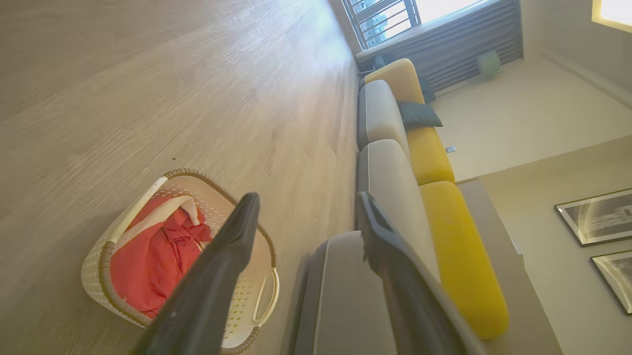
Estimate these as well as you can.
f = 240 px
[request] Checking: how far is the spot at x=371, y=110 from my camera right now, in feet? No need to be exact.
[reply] 8 feet
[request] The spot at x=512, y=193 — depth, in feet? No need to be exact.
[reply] 8 feet
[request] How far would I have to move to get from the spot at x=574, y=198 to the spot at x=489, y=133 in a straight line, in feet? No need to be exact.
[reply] 3 feet
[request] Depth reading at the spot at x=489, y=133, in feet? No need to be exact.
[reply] 9 feet
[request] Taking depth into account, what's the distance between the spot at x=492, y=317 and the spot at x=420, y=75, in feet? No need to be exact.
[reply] 11 feet
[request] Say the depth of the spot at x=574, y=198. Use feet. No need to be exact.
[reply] 7 feet
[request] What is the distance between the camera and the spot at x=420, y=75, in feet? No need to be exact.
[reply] 12 feet
